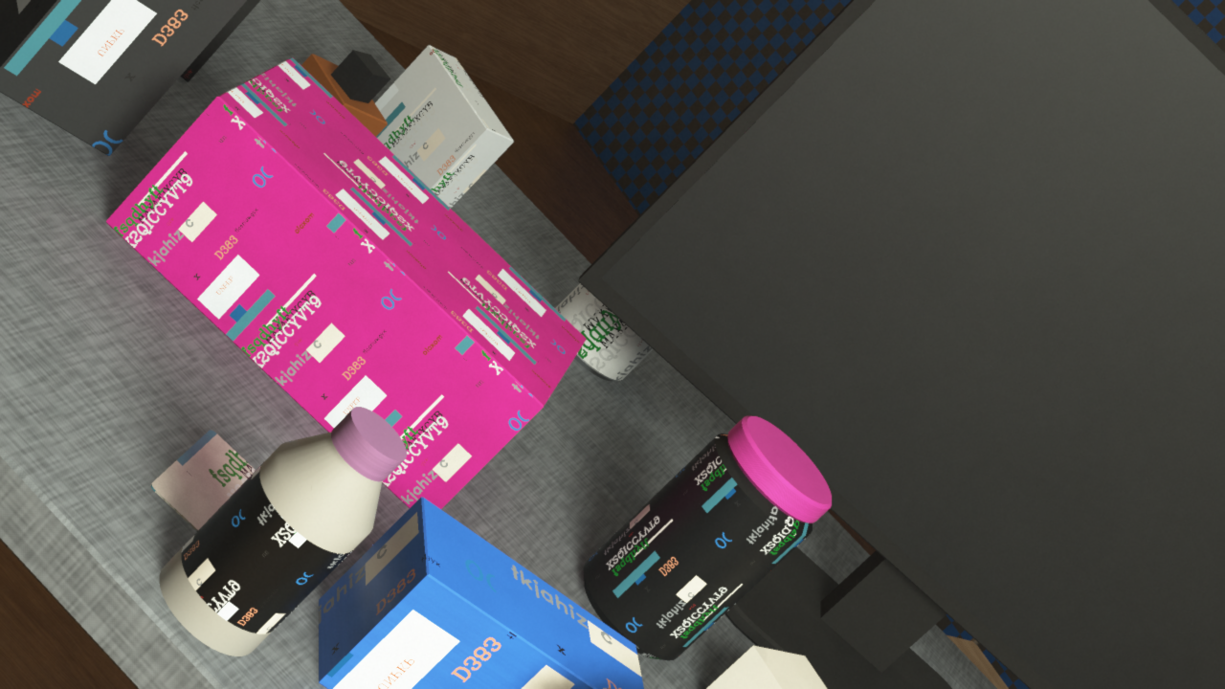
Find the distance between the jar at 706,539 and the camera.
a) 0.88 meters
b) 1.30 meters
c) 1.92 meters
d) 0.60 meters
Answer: b
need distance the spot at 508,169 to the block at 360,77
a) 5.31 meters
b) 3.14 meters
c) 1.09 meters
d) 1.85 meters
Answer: b
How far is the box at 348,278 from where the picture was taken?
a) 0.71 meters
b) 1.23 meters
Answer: b
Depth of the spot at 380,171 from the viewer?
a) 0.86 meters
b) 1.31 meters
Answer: b
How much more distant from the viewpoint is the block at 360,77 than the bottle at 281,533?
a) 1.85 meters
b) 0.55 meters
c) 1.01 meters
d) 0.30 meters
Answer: b
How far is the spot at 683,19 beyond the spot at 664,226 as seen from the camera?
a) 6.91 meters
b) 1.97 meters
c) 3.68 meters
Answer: c
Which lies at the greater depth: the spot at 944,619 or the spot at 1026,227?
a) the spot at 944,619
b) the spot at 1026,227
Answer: a
